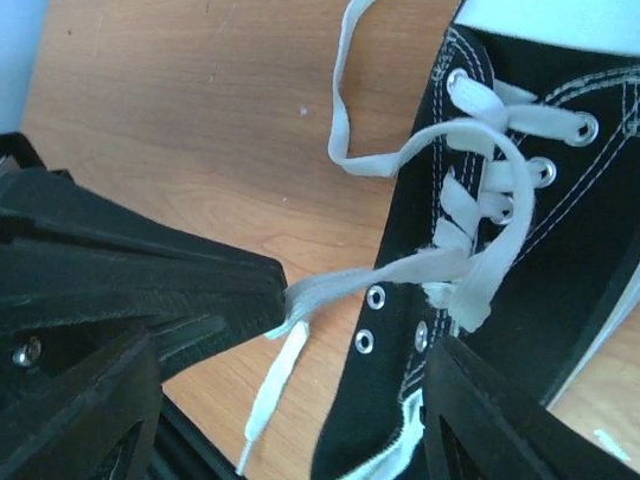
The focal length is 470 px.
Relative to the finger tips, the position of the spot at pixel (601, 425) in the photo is lower.
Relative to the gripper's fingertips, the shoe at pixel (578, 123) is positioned 82 mm right, 32 mm up and 60 mm forward.
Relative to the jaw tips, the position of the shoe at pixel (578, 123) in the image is higher.
